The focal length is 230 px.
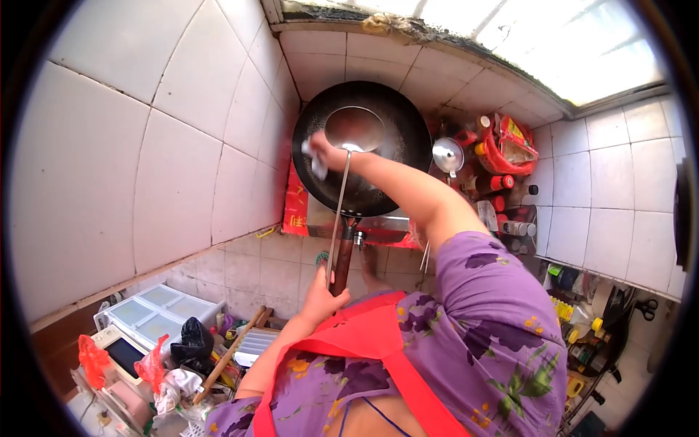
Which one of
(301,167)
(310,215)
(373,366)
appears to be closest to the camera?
(373,366)

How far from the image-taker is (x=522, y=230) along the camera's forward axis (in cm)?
54.0

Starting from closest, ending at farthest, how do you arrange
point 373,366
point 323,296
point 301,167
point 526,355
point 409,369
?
point 526,355 → point 409,369 → point 373,366 → point 323,296 → point 301,167

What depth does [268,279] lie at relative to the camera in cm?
124.1

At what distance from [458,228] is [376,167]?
20.1 centimetres

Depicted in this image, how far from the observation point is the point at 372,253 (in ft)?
4.18

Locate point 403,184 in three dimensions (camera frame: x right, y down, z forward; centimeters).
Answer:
(9.4, -5.4, 38.6)

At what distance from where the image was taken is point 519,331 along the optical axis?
4.58 inches

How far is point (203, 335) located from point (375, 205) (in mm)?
913

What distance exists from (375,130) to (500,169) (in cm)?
40.5

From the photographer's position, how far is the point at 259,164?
17.23 inches

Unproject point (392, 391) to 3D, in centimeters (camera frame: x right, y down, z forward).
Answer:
(4.2, 17.8, 17.1)

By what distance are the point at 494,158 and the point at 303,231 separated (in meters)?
0.64

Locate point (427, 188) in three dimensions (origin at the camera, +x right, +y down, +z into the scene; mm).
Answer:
(128, -44, 354)

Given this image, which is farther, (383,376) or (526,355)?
(383,376)

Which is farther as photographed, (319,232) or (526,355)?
(319,232)

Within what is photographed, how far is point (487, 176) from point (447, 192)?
0.42 m

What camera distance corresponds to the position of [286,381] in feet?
0.76

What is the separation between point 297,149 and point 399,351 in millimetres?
460

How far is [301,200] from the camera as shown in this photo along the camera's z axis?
714 mm

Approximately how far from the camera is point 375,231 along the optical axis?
2.108 feet

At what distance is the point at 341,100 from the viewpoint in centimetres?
51.4
